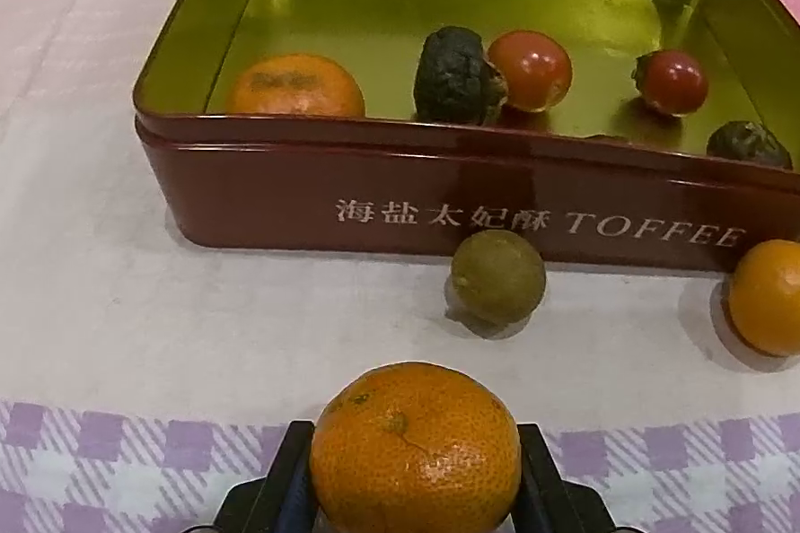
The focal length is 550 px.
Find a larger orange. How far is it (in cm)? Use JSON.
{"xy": [416, 448], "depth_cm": 9.3}
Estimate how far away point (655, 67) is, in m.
0.182
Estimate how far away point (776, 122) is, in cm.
19.7
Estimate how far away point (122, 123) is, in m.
0.178
